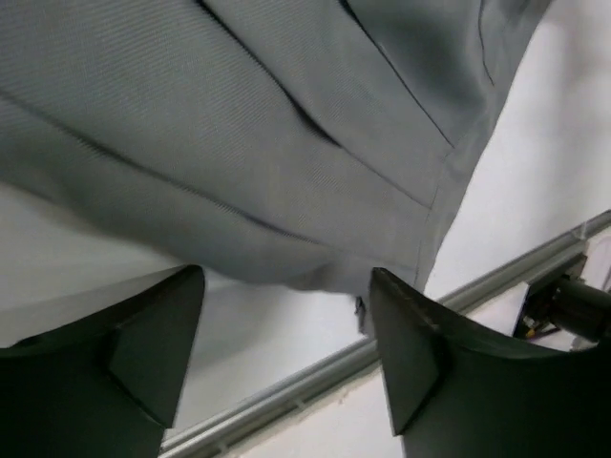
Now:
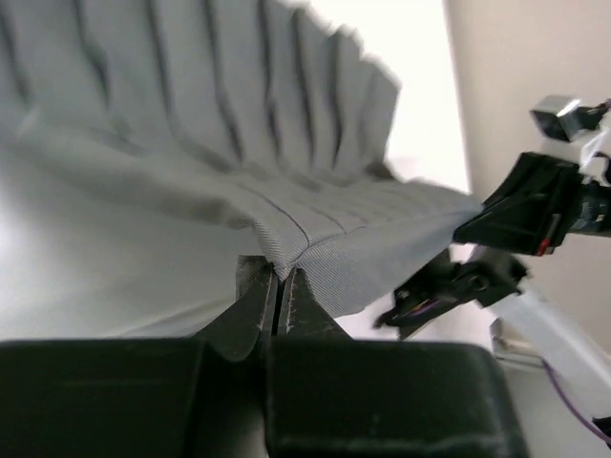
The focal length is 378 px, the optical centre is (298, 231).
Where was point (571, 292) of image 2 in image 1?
out of view
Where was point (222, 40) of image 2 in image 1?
out of view
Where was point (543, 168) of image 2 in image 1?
moved
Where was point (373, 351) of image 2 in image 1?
on the gripper
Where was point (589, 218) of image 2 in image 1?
moved
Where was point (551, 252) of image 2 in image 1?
out of view
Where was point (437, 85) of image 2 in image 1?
out of view
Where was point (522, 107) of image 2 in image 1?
out of view
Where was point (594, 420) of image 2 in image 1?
out of view
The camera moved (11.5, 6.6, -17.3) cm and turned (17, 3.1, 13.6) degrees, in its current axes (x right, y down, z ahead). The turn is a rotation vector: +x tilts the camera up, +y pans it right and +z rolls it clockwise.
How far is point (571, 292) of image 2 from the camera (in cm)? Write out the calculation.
Same point in image 1: out of view, so can't triangulate
Depth by eye ≈ 73.9 cm
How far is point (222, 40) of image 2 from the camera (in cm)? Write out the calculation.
Same point in image 1: out of view, so can't triangulate
Depth by eye ≈ 34.2 cm
